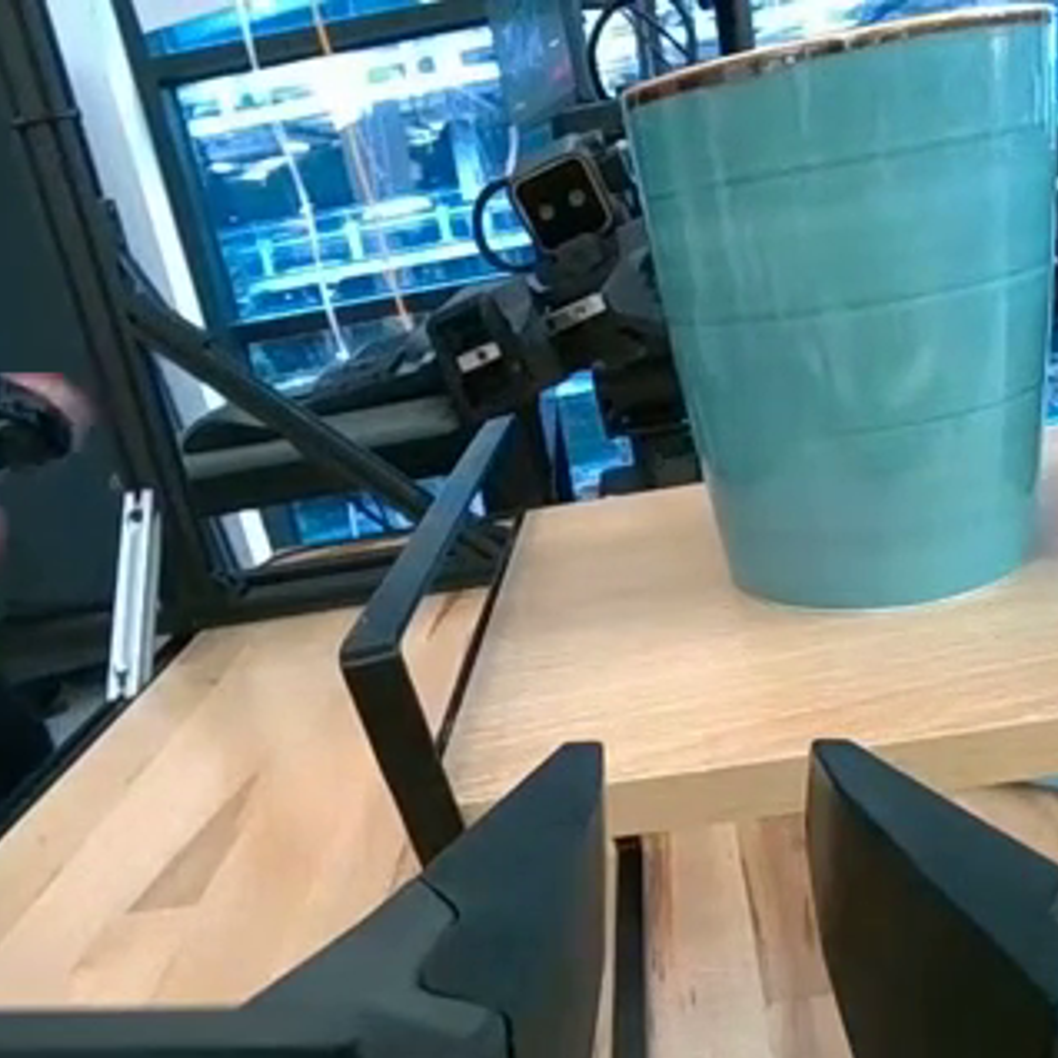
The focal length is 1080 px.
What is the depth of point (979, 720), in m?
0.197
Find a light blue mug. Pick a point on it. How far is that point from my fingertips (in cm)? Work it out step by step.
Where the fingertips would meet: at (722, 785), depth ≈ 10.9 cm
Light blue mug: at (843, 154), depth ≈ 20.4 cm
Forward = object depth - fingertip depth = 20.4 - 10.9 = 9.5 cm
Right of the fingertips ≈ 3.2 cm
Down from the fingertips ≈ -10.3 cm
Total distance = √(forward² + right² + down²) = √(9.5² + 3.2² + (-10.3)²) = 14.4 cm
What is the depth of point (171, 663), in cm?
73.1
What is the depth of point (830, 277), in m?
0.215
